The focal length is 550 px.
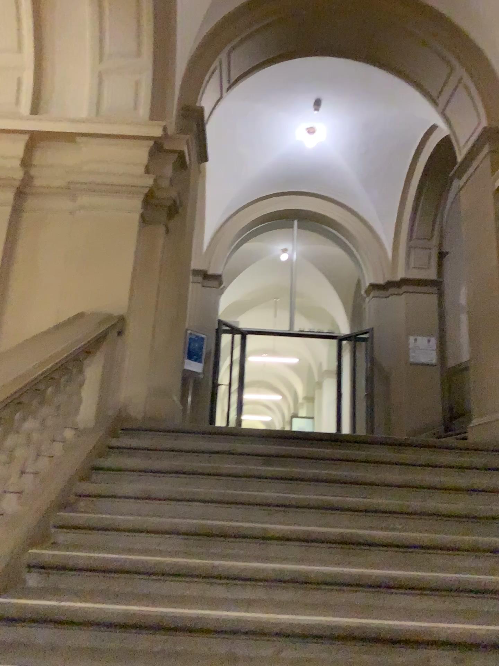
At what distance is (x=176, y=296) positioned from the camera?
5.00 metres

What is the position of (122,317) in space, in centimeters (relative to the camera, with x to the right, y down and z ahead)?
(-104, -11, 447)

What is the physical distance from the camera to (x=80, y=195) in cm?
472

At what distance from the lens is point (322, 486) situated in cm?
352

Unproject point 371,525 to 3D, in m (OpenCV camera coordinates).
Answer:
(0.68, 1.10, 3.12)

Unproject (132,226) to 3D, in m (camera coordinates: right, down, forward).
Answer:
(-0.99, -0.88, 4.66)

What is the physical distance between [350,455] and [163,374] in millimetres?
1819

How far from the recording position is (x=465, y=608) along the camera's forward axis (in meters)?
2.47

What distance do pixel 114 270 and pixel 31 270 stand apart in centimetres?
73

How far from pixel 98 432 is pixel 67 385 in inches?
24.0

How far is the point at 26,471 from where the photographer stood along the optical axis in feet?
9.51

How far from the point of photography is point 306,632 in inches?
92.5

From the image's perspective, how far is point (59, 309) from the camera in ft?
14.9

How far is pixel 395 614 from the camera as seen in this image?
94.6 inches

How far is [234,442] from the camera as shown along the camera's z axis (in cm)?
412
